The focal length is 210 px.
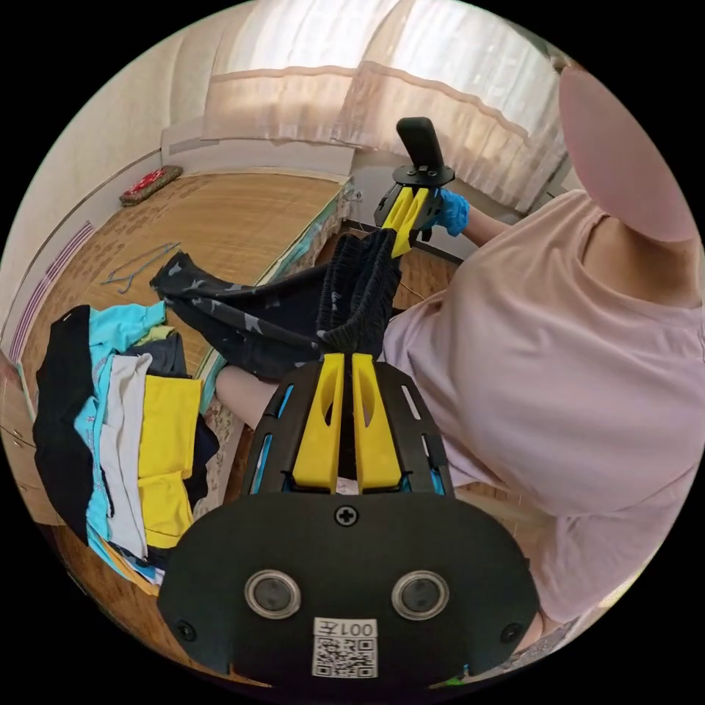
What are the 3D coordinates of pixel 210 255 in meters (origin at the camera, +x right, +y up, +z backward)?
(-0.523, 0.368, -0.585)

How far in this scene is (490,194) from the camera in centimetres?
101.2

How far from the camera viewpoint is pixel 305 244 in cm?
75.0

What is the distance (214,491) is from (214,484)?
0.088 ft

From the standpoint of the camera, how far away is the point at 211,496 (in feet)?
1.513

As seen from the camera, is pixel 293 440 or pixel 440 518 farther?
pixel 293 440

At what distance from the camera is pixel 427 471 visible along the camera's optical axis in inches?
2.45

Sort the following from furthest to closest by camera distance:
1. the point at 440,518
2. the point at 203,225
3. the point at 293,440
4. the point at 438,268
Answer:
the point at 438,268
the point at 203,225
the point at 293,440
the point at 440,518

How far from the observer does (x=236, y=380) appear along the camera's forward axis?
0.415 meters

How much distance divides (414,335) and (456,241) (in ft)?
6.087

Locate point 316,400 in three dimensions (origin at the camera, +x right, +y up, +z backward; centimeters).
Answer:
(-1.7, -1.9, -8.9)

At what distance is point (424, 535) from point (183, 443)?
50.4cm

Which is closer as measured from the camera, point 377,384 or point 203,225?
point 377,384

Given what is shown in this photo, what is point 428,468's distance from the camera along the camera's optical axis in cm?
6.4

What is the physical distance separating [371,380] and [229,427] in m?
0.685

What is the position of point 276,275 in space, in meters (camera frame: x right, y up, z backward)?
(-0.255, 0.269, -0.613)

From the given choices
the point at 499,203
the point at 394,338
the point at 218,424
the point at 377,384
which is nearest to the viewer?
the point at 377,384

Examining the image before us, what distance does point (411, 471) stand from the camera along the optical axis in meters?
0.063

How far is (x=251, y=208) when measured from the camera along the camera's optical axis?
0.767 metres

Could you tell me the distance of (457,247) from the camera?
166.1 cm

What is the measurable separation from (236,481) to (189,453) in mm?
572

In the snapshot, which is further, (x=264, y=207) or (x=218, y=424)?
(x=264, y=207)

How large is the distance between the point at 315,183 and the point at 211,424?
4.476 feet
